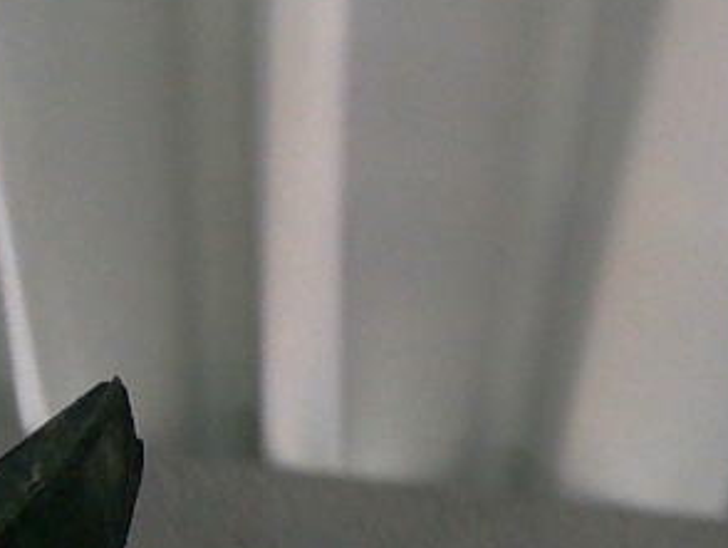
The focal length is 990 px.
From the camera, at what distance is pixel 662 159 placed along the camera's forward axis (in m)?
0.420

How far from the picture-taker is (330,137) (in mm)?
410

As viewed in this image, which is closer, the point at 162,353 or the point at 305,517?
the point at 305,517

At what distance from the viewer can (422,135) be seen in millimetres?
425

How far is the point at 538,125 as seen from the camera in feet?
1.487

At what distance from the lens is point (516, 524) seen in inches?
20.19

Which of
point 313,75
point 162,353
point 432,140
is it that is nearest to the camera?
point 313,75

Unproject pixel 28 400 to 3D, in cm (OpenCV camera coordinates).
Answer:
(-17.5, 6.5, 53.9)

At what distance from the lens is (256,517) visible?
514 mm

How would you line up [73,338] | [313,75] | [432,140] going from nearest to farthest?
1. [313,75]
2. [432,140]
3. [73,338]

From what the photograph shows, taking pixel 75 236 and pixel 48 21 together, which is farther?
pixel 75 236

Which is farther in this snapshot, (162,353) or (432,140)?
(162,353)

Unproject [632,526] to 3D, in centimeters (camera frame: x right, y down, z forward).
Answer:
(14.0, 13.0, 51.3)

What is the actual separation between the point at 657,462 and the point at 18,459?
472 mm

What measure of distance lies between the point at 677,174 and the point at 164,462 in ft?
1.006

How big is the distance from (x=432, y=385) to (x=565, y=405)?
0.245 ft

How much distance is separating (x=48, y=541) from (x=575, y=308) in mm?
434

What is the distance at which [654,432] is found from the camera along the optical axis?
0.505m

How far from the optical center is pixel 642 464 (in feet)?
1.708

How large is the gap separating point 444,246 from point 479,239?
0.020m

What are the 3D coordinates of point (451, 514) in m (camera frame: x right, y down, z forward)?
(0.046, 0.123, 0.518)

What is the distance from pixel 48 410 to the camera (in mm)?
537

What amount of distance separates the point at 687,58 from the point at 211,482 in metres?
0.321
